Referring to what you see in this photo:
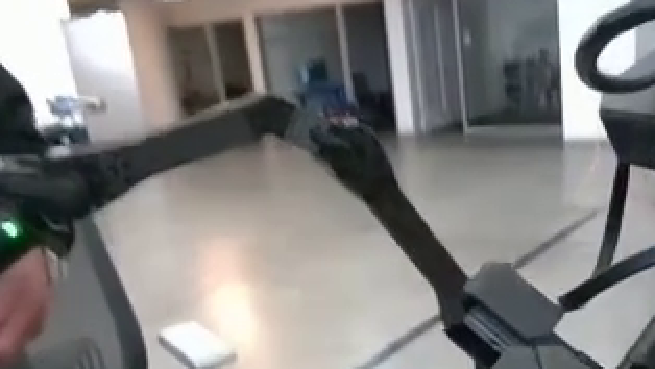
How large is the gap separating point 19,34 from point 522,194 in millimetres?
3829

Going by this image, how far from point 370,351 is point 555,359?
2.96m

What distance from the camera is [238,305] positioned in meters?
3.77

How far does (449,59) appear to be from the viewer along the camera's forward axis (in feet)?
19.82

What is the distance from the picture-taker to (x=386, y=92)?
621.4 cm

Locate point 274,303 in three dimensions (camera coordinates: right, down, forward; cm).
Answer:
(-27.3, 64.5, 373.6)

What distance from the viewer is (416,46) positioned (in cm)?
608.9

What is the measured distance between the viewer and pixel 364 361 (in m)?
2.88

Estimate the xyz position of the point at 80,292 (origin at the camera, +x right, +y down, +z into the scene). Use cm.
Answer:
(-52.2, 24.1, 158.1)

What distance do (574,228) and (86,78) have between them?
420.3 centimetres

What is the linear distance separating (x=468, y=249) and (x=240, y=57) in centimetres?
324.6

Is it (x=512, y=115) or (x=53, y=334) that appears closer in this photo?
(x=53, y=334)

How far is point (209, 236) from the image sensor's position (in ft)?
17.07

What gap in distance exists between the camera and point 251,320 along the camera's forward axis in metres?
3.54

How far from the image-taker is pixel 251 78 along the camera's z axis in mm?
6392

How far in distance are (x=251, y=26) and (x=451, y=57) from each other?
1.75 metres

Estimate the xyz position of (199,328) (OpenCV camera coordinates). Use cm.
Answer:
(-28.5, 33.1, 160.8)

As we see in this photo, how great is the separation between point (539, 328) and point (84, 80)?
20.863ft

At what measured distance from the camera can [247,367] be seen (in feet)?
9.83
